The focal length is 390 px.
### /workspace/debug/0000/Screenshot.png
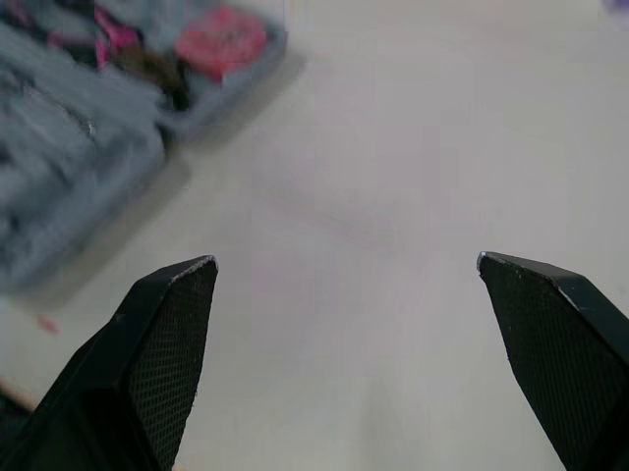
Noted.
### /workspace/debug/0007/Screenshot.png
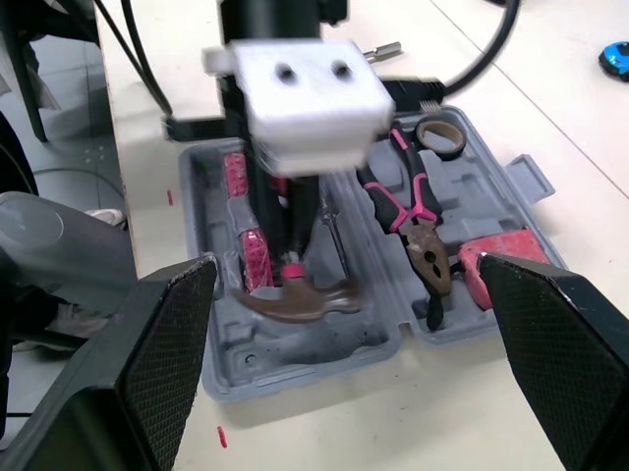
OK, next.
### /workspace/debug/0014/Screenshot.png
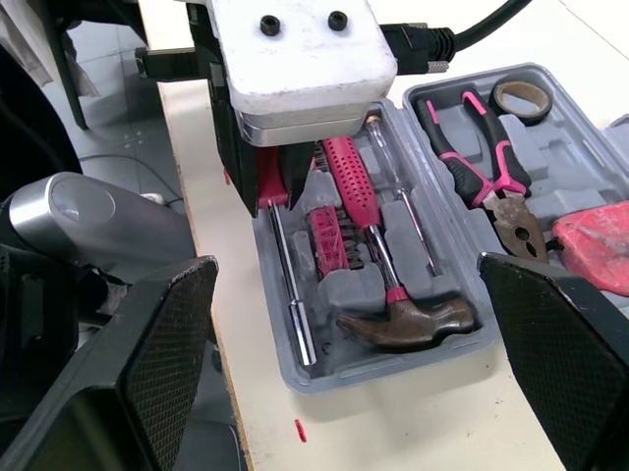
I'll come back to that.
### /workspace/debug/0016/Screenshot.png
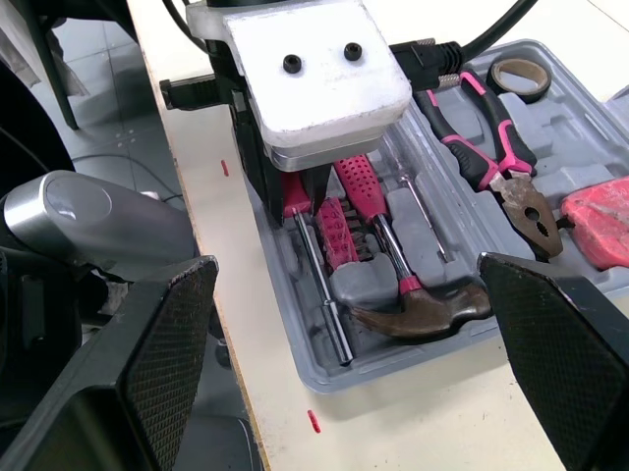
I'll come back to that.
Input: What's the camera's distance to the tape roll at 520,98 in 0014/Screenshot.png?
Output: 29.6 cm
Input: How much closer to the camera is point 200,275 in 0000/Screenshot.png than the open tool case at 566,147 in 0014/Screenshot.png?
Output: 17.9 cm
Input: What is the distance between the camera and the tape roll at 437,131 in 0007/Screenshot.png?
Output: 33.9 cm
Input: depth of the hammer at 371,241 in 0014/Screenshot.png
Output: 24.1 cm
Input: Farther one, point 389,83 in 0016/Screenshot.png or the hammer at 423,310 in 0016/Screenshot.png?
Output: the hammer at 423,310 in 0016/Screenshot.png
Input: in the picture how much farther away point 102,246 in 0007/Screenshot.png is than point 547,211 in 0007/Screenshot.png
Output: 11.5 cm
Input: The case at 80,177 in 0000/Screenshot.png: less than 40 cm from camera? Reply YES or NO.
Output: YES
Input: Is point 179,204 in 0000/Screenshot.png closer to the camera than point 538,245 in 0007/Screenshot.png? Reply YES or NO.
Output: YES
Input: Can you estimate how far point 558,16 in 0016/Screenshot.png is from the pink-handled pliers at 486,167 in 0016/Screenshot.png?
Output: 19.9 cm
